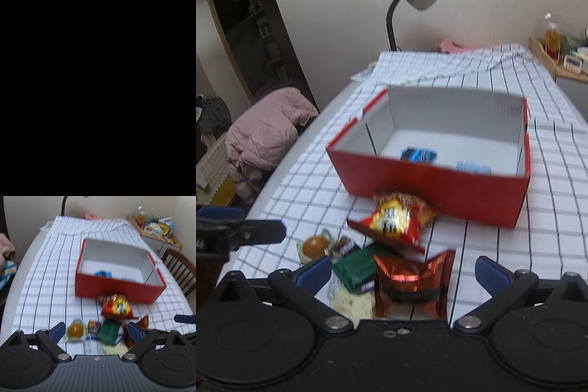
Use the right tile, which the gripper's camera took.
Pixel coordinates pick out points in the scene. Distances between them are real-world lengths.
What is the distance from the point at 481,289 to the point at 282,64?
3.510 metres

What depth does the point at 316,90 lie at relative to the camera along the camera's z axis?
1.267 m

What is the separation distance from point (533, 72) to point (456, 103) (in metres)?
0.504

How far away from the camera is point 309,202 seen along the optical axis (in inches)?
16.44

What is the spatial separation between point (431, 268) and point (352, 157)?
18.0cm

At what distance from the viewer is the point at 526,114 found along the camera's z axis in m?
0.283

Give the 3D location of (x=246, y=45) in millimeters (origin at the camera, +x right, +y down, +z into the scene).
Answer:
(-2192, -2255, 2227)

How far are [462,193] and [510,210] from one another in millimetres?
67

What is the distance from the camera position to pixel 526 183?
212 mm

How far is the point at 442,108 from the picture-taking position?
0.418 metres

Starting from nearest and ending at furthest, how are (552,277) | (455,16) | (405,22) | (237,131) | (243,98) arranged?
(552,277), (455,16), (405,22), (237,131), (243,98)

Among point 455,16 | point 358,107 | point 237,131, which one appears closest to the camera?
point 358,107

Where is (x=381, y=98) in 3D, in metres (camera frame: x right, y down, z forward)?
(-0.023, -0.196, 0.424)

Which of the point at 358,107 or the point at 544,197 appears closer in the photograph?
the point at 544,197

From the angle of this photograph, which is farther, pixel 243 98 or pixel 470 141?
pixel 243 98

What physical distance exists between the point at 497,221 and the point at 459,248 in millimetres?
65

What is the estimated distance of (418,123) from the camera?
471 mm

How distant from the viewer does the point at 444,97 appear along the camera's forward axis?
0.398 metres

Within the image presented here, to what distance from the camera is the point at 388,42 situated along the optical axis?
3.128 feet

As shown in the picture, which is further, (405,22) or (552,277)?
(405,22)

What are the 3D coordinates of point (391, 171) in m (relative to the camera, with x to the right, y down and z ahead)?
(-0.001, -0.032, 0.292)

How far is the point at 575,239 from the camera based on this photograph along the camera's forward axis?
0.244 meters

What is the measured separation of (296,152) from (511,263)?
556 mm
